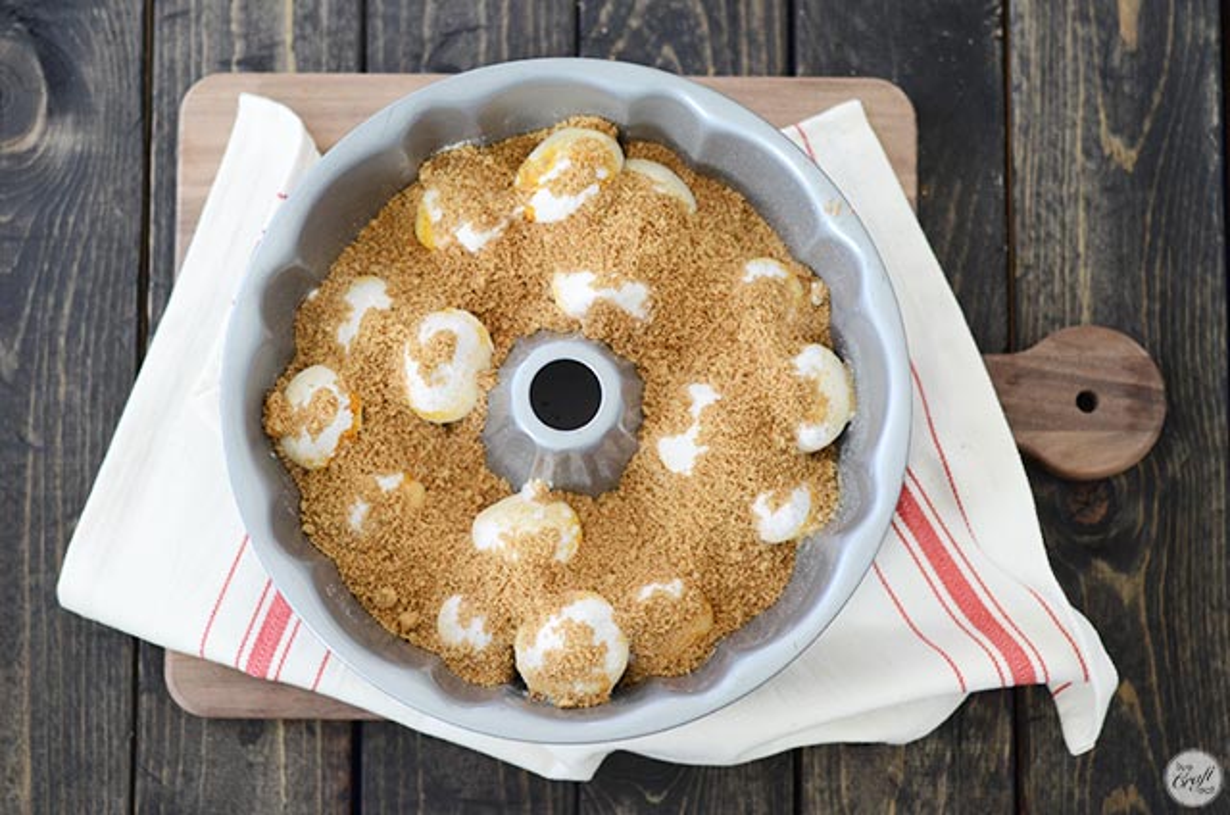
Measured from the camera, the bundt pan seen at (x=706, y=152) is 80 cm away.
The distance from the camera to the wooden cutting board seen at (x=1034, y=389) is 87 cm.
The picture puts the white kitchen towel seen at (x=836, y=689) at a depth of 84 cm.
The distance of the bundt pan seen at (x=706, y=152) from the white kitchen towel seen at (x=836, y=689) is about 23 cm.
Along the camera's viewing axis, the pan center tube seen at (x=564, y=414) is 82 cm out.
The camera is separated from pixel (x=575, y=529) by 78 cm.
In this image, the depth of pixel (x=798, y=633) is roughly 76 cm.
